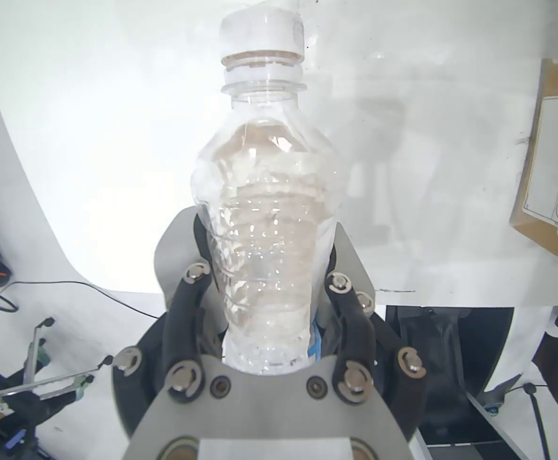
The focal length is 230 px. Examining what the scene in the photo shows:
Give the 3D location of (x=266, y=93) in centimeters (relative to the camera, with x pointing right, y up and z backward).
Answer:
(-0.5, 5.1, -8.2)

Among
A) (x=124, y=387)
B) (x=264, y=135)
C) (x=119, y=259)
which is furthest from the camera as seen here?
(x=119, y=259)

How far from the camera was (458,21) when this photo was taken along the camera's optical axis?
0.12 m

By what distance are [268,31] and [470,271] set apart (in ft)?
0.75

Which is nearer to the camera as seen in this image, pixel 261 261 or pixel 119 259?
pixel 261 261

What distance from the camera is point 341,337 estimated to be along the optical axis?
0.242 feet

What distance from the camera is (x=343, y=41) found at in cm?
13.3

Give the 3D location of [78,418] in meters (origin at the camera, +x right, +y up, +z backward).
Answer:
(-2.078, -1.965, -2.069)

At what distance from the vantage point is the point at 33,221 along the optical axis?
40.44 inches

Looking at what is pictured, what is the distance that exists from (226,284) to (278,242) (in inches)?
1.15

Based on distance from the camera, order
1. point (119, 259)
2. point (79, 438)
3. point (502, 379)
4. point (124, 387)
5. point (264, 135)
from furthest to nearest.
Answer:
1. point (79, 438)
2. point (502, 379)
3. point (119, 259)
4. point (264, 135)
5. point (124, 387)

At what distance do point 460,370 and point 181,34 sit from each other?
36.54 inches

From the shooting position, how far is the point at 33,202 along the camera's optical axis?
97.9 cm

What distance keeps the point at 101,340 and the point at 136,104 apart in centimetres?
178.9

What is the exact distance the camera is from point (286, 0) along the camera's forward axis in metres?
0.13

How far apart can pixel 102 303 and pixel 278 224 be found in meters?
1.56

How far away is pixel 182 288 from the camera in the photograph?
8.1 centimetres

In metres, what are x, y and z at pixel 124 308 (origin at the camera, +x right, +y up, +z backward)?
(-0.858, -0.439, -1.203)

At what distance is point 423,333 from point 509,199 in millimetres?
620

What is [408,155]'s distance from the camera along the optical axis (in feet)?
0.52

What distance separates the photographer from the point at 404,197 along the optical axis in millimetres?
171

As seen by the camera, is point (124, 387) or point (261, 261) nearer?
point (124, 387)
